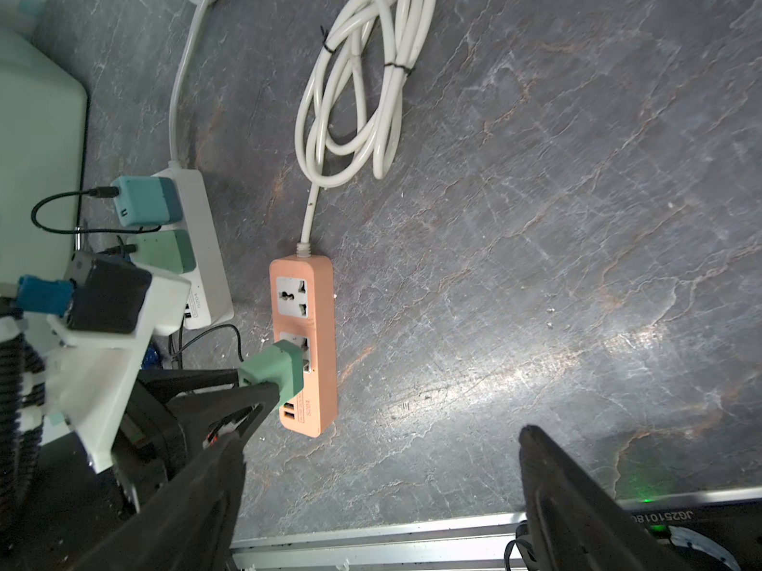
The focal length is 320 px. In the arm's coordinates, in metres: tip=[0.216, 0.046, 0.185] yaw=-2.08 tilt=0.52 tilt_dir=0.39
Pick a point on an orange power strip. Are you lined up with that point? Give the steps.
Orange power strip: at (300, 276)
Going straight down, the gripper lands at: (471, 312)
Offset right in the image ≈ -0.146 m
Offset up in the image ≈ 0.021 m
Image right, in the arm's axes = (cos(yaw), sin(yaw)) = (cos(-2.08), sin(-2.08)) = (-0.487, -0.873)
Image up, in the arm's axes = (-sin(yaw), cos(yaw)) = (0.873, -0.487)
Move = offset right · image right + offset up · image up = -0.146 · (-0.487, -0.873) + 0.021 · (0.873, -0.487) = (0.089, 0.117) m
New position = tip + move = (0.216, 0.046) + (0.089, 0.117) = (0.305, 0.163) m
Length of the move = √(0.089² + 0.117²) = 0.147 m
Lined up (within 0.02 m)? 0.147 ≥ 0.02, so no
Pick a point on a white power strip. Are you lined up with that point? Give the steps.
White power strip: at (210, 308)
Going straight down, the gripper lands at: (471, 312)
Offset right in the image ≈ -0.265 m
Offset up in the image ≈ -0.020 m
Image right, in the arm's axes = (cos(yaw), sin(yaw)) = (cos(-2.08), sin(-2.08)) = (-0.487, -0.873)
Image up, in the arm's axes = (-sin(yaw), cos(yaw)) = (0.873, -0.487)
Move = offset right · image right + offset up · image up = -0.265 · (-0.487, -0.873) + (-0.020) · (0.873, -0.487) = (0.112, 0.241) m
New position = tip + move = (0.216, 0.046) + (0.112, 0.241) = (0.328, 0.287) m
Length of the move = √(0.112² + 0.241²) = 0.266 m
Lined up (within 0.02 m)? 0.266 ≥ 0.02, so no
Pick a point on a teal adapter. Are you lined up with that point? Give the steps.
Teal adapter: at (149, 199)
Going straight down, the gripper lands at: (471, 312)
Offset right in the image ≈ -0.289 m
Offset up in the image ≈ 0.084 m
Image right, in the arm's axes = (cos(yaw), sin(yaw)) = (cos(-2.08), sin(-2.08)) = (-0.487, -0.873)
Image up, in the arm's axes = (-sin(yaw), cos(yaw)) = (0.873, -0.487)
Move = offset right · image right + offset up · image up = -0.289 · (-0.487, -0.873) + 0.084 · (0.873, -0.487) = (0.214, 0.211) m
New position = tip + move = (0.216, 0.046) + (0.214, 0.211) = (0.430, 0.257) m
Length of the move = √(0.214² + 0.211²) = 0.301 m
Lined up (within 0.02 m)? 0.301 ≥ 0.02, so no
